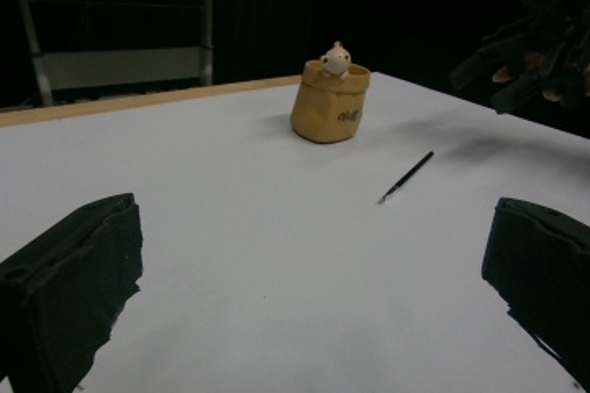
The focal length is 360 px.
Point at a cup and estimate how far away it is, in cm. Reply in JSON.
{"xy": [330, 100], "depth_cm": 38.1}
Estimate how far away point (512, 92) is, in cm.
35.7
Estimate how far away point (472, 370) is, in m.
0.19
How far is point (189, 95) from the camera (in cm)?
55.7
